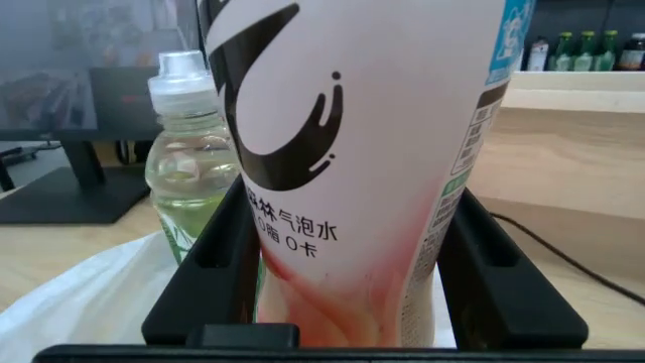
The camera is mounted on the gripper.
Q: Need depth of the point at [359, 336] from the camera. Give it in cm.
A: 9.0 cm
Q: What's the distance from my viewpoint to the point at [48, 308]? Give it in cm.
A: 21.2 cm
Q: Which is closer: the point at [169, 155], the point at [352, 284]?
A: the point at [352, 284]
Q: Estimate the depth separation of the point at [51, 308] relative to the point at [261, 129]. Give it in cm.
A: 15.0 cm
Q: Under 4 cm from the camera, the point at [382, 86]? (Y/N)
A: N
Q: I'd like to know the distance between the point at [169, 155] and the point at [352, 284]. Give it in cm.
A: 12.9 cm
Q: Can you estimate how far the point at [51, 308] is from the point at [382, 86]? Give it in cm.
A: 26.2 cm
